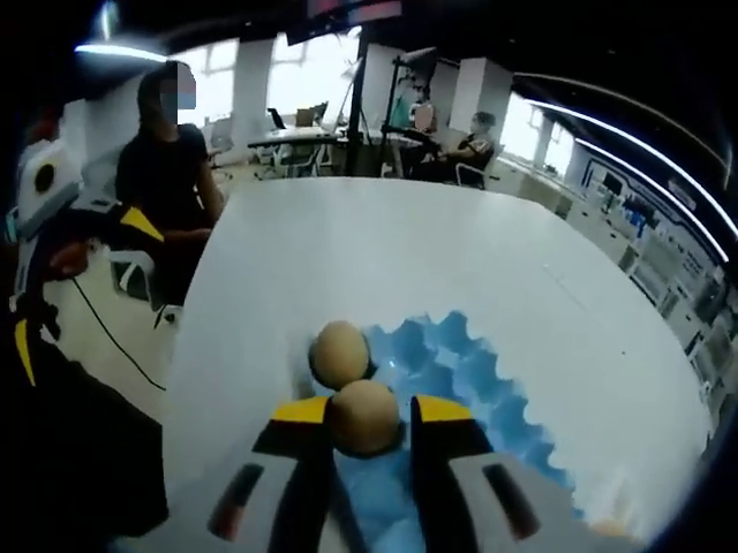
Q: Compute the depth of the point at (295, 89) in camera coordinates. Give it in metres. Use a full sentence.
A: Looking through the camera, the point at (295, 89) is about 2.918 metres away.
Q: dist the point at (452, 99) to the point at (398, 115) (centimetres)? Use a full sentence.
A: The point at (452, 99) and the point at (398, 115) are 355.5 centimetres apart.
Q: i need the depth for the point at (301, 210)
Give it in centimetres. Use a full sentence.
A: The point at (301, 210) appears at a camera distance of 42.6 centimetres.
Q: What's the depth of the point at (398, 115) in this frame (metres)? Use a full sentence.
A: Measured from the camera, the point at (398, 115) is 1.435 metres away.
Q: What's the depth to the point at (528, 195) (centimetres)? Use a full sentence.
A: In this image, the depth of the point at (528, 195) is roughly 251.0 centimetres.
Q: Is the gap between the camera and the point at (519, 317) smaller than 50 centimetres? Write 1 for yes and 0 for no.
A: 1
